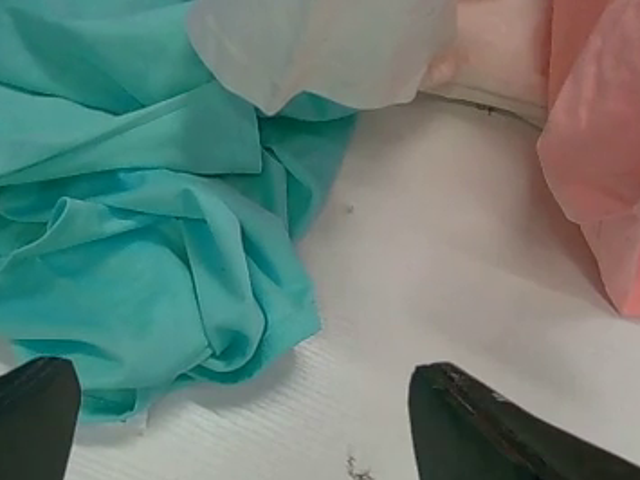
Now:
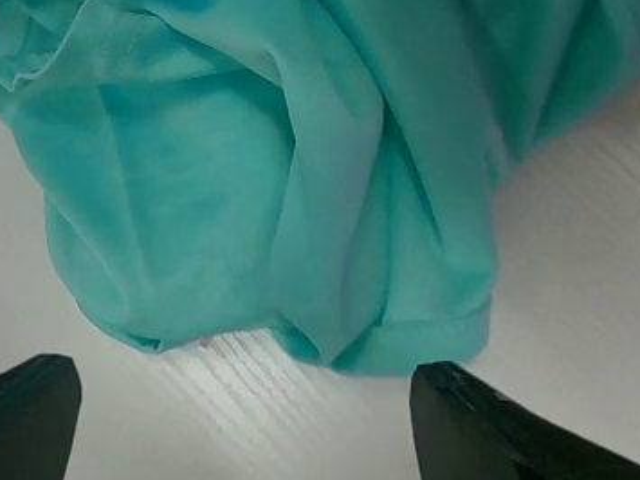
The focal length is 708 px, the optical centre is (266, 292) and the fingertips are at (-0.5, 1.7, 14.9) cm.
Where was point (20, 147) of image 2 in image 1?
out of view
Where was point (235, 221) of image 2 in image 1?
[173, 298]
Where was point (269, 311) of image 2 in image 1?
[212, 333]
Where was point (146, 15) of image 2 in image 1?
[94, 201]
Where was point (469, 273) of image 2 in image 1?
[300, 289]
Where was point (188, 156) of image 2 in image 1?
[127, 278]
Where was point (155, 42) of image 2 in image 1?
[103, 213]
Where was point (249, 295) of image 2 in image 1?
[198, 328]
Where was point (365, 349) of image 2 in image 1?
[264, 346]
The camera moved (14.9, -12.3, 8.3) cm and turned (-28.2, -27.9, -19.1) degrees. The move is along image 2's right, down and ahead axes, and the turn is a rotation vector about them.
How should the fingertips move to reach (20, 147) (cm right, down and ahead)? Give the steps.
Match in image 1: out of view, so can't triangulate
Depth by eye ≈ 24.7 cm
Right of the camera = (x - centre x) * depth / focal length = (20 - 266) * 24.7 / 708 = -8.6 cm
Down from the camera = (y - centre y) * depth / focal length = (147 - 292) * 24.7 / 708 = -5.1 cm
Offset = (right, down, depth) - fingertips = (-8.6, -5.1, 24.7) - (-0.5, 1.7, 14.9) = (-8.1, -6.8, 9.8) cm
If I closed now, would that point be between the fingertips? no
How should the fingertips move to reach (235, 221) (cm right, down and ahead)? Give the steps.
Match in image 1: (173, 298)
Lens distortion: small
Corrected for the turn = (173, 298) rotated by (28.2, 27.9, 19.1) degrees = (616, -65)
Parallax in x = 616 - 235 = 381 px
Pixels from centre = 616 - 266 = 350 px
Depth = (focal length * move right - pixels from centre * move ahead) / parallax = (708 * 14.9 - 350 * 8.3) / 381 = (10549.2 - 2905) / 381 = 7644.2 / 381 = 20.1 cm
Right of the camera = (x - centre x) * depth / focal length = (235 - 266) * 20.1 / 708 = -0.9 cm
Down from the camera = (y - centre y) * depth / focal length = (221 - 292) * 20.1 / 708 = -2.0 cm
Offset = (right, down, depth) - fingertips = (-0.9, -2.0, 20.1) - (-0.5, 1.7, 14.9) = (-0.4, -3.7, 5.2) cm
If I closed now, would that point be between the fingertips? no
